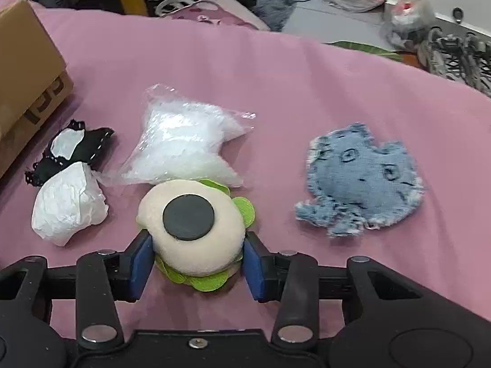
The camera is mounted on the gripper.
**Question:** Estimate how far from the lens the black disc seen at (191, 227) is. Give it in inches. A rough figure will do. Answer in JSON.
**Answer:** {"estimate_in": 5}

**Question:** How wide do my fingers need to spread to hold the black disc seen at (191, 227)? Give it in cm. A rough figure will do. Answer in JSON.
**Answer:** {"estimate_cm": 2}

